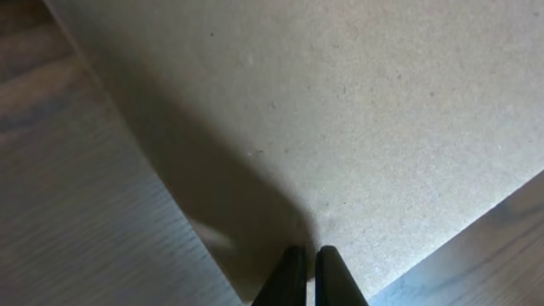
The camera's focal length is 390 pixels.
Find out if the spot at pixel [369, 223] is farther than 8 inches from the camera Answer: No.
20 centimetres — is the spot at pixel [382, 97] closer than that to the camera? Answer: Yes.
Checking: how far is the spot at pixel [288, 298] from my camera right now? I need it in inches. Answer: Approximately 3 inches.
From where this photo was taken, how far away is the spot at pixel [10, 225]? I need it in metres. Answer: Approximately 0.19 metres.
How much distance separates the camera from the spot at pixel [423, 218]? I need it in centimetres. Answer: Approximately 12 centimetres.
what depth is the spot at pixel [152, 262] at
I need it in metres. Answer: Approximately 0.21 metres.
